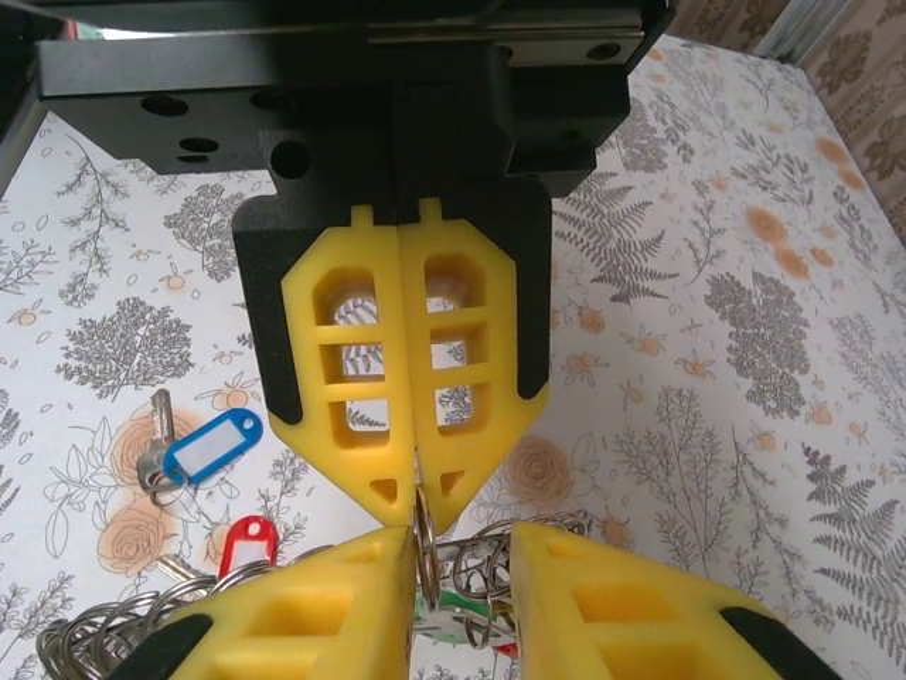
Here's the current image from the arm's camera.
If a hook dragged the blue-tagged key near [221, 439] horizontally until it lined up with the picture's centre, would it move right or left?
right
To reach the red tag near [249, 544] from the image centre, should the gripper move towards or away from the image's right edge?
away from
